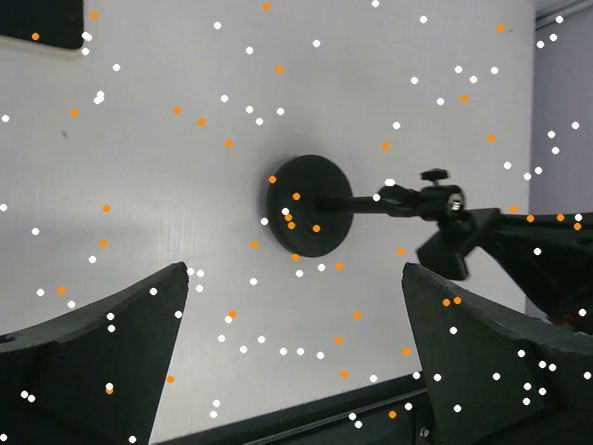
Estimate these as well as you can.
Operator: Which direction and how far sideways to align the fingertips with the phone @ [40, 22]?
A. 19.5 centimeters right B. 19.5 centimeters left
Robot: B
